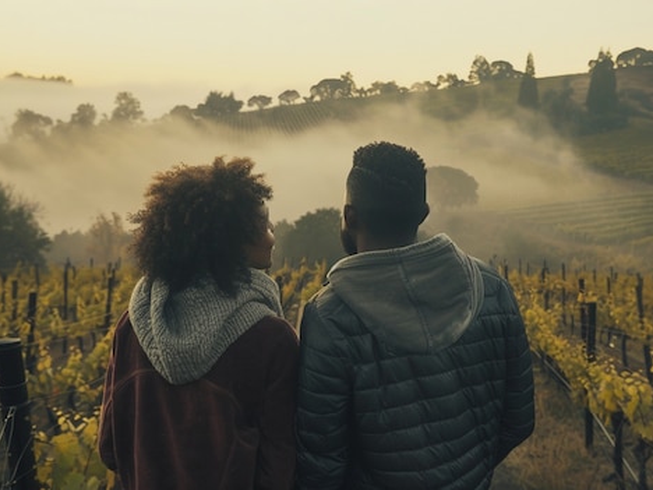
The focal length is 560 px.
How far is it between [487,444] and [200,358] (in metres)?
1.04

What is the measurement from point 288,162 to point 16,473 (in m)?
76.5

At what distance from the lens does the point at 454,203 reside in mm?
56416

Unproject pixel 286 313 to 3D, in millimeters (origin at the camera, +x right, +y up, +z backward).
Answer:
(-970, -1677, -13805)

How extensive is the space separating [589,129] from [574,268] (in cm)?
4175

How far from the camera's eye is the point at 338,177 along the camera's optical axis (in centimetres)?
7792

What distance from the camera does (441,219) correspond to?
52.4 meters

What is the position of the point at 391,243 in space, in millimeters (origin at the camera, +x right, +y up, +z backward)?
(195, 4, -1682)

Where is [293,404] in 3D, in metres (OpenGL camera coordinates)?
(-0.10, -0.46, -1.64)

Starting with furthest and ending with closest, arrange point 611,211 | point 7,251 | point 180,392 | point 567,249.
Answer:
point 611,211
point 567,249
point 7,251
point 180,392

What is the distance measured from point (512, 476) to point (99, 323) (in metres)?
7.72

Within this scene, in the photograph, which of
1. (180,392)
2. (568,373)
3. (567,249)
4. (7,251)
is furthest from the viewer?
(567,249)

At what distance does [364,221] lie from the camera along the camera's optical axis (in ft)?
5.54

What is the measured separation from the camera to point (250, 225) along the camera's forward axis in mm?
1644

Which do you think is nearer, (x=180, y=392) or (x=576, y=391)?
(x=180, y=392)

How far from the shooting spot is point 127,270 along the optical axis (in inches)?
733

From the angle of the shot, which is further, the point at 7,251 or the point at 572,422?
the point at 7,251

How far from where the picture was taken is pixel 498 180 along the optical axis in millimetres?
64041

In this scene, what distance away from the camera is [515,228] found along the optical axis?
4516 centimetres

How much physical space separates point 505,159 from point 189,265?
71.3m

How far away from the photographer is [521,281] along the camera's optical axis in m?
15.8

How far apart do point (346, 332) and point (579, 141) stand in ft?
239

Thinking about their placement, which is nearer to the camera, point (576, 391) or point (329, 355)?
point (329, 355)
